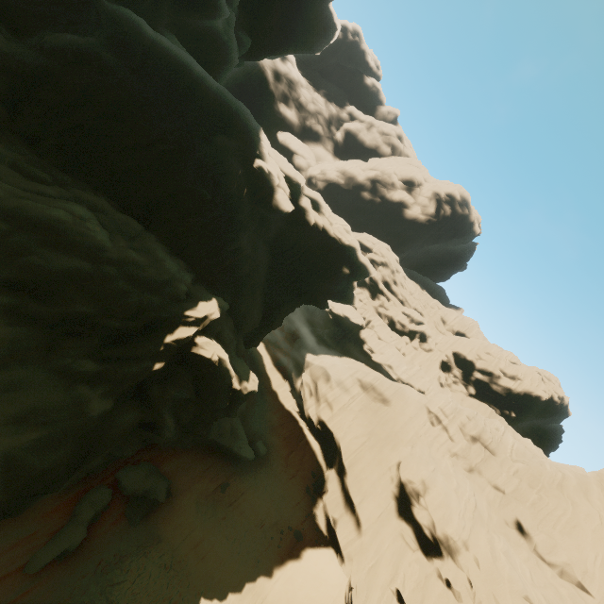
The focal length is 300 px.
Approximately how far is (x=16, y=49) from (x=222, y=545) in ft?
98.0

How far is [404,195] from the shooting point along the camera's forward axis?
2761 inches

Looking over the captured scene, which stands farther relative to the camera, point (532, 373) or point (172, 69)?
point (532, 373)

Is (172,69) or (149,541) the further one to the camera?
(149,541)

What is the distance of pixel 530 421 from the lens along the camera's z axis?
166 ft

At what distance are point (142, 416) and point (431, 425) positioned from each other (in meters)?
29.7

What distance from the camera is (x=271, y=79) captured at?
245ft

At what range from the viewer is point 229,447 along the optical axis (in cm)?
2280

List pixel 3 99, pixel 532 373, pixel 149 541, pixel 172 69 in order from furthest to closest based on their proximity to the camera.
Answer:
pixel 532 373 > pixel 149 541 > pixel 172 69 > pixel 3 99

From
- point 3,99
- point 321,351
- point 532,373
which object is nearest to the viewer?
point 3,99

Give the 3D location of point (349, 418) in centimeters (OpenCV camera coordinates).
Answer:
(513, 1256, 3253)

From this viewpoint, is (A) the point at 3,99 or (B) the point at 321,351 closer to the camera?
(A) the point at 3,99

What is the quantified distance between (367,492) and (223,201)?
86.0 ft

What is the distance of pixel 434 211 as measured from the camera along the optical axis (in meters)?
70.4

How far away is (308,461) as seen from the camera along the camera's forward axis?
99.0ft

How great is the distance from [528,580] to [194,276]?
2932 centimetres

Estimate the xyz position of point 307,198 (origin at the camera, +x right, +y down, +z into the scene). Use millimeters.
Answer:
(442, -8795, 25703)

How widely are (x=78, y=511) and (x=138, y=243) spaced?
44.8ft

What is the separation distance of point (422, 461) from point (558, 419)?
128ft

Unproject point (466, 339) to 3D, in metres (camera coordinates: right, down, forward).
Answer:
(26.77, 6.06, 49.09)

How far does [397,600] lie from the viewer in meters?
19.8

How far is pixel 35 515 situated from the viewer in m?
13.1

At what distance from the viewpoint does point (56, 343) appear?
11500 millimetres
